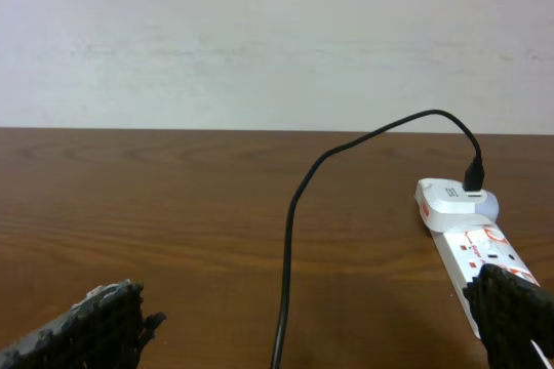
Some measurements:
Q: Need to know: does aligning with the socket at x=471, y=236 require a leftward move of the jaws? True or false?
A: false
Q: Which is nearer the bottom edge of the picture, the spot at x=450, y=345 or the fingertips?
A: the spot at x=450, y=345
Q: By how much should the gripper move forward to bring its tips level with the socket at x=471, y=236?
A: about 20.3 cm
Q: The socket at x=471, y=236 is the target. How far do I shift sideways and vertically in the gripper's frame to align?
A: right 17.0 cm / down 11.1 cm
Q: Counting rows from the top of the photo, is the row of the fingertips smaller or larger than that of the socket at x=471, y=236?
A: larger
